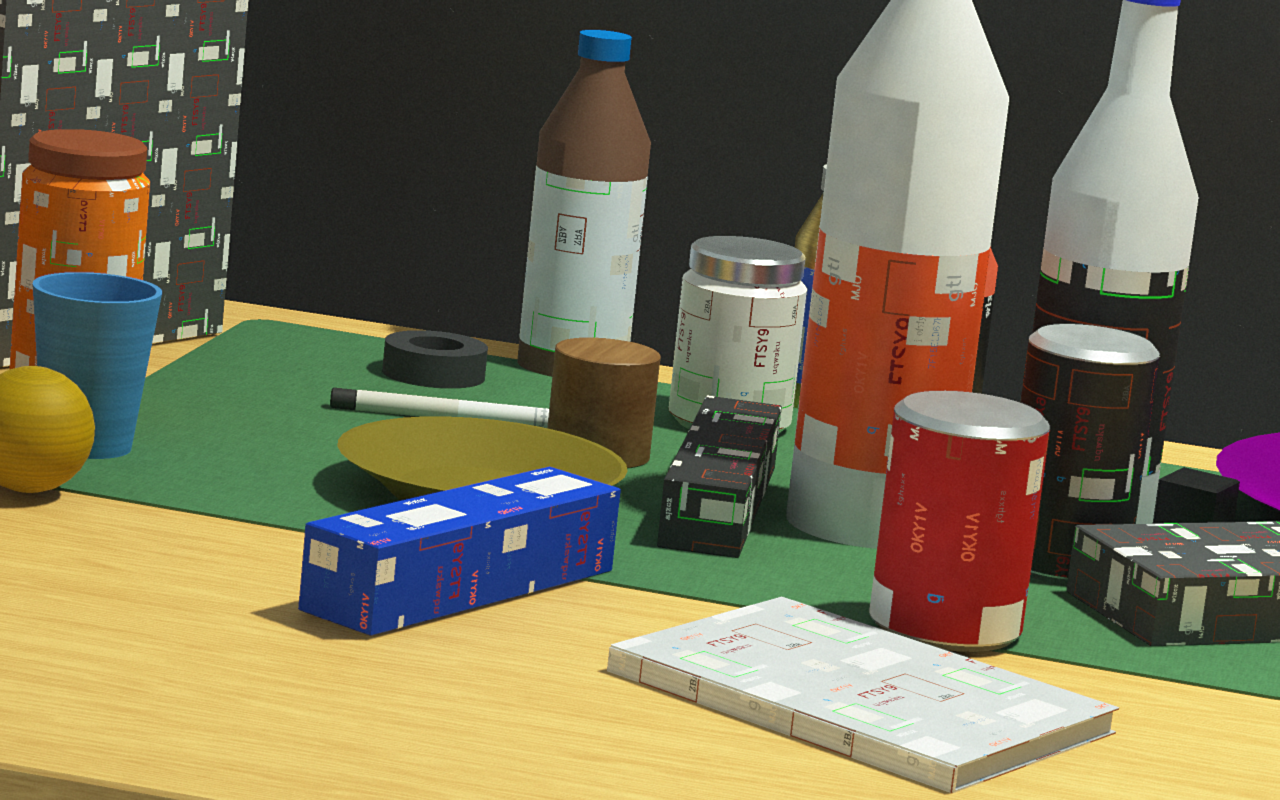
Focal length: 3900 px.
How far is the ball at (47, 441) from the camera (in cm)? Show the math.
True size: about 6.0 cm
Endpoints: (47, 368), (47, 489)
Apparent size = 489 - 368 = 121 px
Distance from the camera = focal length * true size / apparent size = 3900 * 6.0 / 121 = 193.4 cm
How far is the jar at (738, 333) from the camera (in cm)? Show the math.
True size: about 9.3 cm
Endpoints: (732, 398), (749, 237)
Apparent size = sqrt((749 - 732)^2 + (398 - 237)^2) = 162 px
Distance from the camera = focal length * true size / apparent size = 3900 * 9.3 / 162 = 223.9 cm
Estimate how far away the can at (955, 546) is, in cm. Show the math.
True size: about 12.4 cm
Endpoints: (943, 649), (975, 393)
Apparent size = sqrt((975 - 943)^2 + (649 - 393)^2) = 258 px
Distance from the camera = focal length * true size / apparent size = 3900 * 12.4 / 258 = 187.4 cm
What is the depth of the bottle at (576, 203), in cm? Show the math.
True size: about 6.4 cm
Endpoints: (533, 199), (643, 210)
Apparent size = sqrt((643 - 533)^2 + (210 - 199)^2) = 111 px
Distance from the camera = focal length * true size / apparent size = 3900 * 6.4 / 111 = 224.9 cm
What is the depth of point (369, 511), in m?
1.82
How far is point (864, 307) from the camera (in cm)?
197.3
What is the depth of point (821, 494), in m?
2.00
